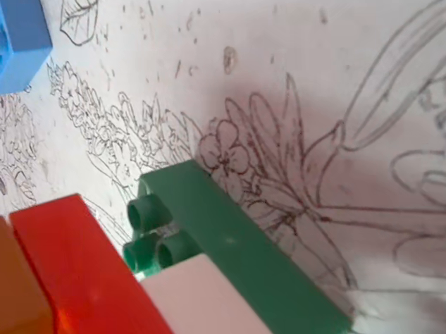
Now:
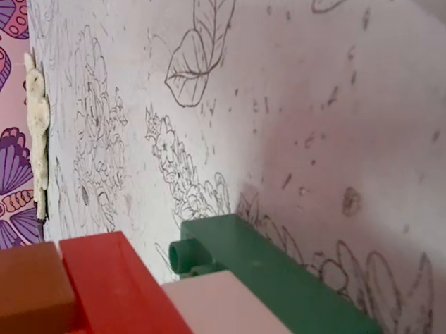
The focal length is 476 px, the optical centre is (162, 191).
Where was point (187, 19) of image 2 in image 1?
out of view
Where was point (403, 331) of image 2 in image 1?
[284, 150]
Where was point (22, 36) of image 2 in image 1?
out of view
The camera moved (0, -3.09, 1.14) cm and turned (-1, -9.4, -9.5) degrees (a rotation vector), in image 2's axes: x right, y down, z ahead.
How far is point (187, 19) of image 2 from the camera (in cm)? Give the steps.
In image 1: out of view, so can't triangulate
Estimated depth ≈ 17.4 cm
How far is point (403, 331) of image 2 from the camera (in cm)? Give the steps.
In image 1: (284, 150)
Lens distortion: small, but non-square pixels can throw off triangulation
Estimated depth ≈ 9.5 cm
